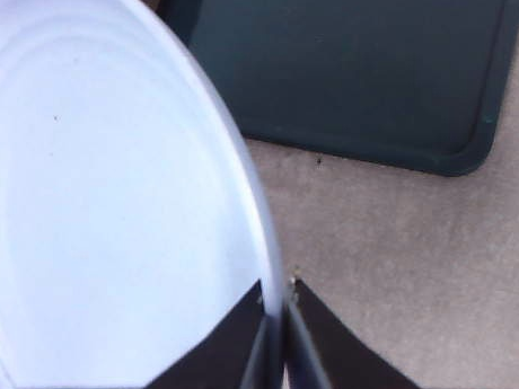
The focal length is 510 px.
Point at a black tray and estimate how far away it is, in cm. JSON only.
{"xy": [363, 50], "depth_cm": 35.9}
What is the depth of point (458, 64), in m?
0.339
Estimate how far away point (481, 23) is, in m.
0.342
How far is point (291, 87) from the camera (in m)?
0.365
